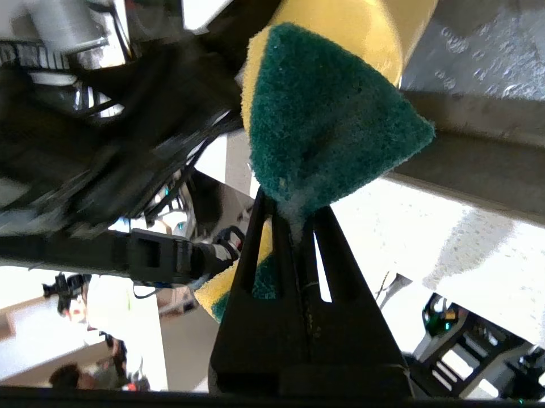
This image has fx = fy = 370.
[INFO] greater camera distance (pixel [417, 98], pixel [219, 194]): pixel [219, 194]
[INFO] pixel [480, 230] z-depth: 0.31 m
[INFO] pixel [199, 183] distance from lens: 2.50 m
